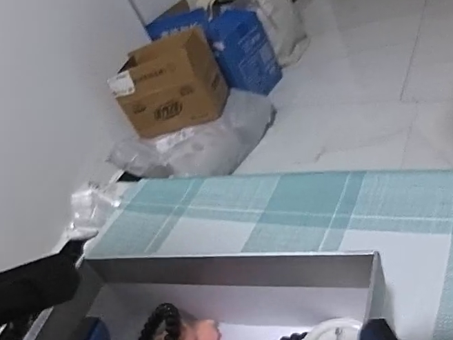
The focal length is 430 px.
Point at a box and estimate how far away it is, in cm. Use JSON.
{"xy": [169, 87], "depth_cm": 108.0}
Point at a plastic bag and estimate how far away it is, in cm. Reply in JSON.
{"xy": [211, 149], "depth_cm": 107.4}
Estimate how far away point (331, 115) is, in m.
1.160
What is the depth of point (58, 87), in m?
1.047
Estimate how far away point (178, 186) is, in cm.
39.0
